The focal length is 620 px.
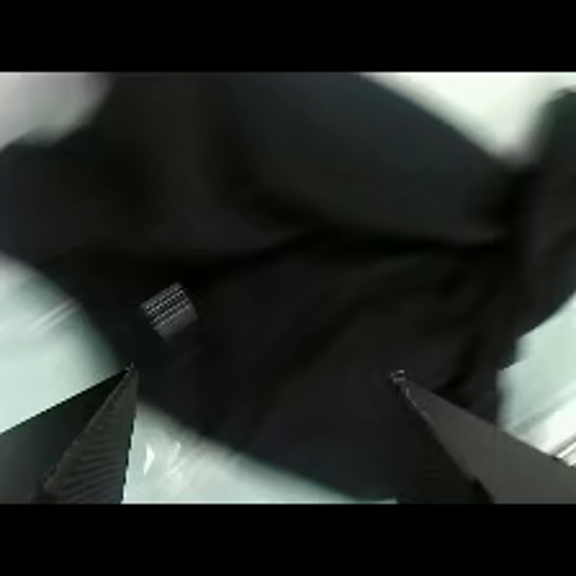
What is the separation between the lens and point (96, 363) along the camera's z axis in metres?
0.307

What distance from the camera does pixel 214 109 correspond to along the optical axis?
31.0cm

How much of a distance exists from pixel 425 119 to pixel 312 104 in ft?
0.334

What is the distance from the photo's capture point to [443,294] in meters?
0.471

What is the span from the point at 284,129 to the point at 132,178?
9.4cm

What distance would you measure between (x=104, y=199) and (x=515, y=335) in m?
0.397

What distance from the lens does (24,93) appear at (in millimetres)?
261

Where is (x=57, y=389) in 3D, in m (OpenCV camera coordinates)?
(-0.101, 0.044, 0.297)

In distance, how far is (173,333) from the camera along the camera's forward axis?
1.086ft

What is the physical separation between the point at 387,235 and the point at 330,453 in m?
0.157

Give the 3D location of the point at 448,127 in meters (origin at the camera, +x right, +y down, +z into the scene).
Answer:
(0.125, -0.119, 0.428)

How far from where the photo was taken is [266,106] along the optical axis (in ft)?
1.081

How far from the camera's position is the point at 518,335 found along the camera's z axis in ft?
1.795

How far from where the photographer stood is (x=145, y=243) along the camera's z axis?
307 millimetres

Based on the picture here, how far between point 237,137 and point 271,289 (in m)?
0.092

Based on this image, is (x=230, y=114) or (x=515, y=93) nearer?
(x=230, y=114)

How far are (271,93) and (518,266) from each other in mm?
296

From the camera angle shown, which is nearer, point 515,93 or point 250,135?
point 250,135

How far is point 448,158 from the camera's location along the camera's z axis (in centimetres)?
43.6

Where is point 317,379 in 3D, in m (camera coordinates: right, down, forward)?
(0.032, 0.053, 0.406)
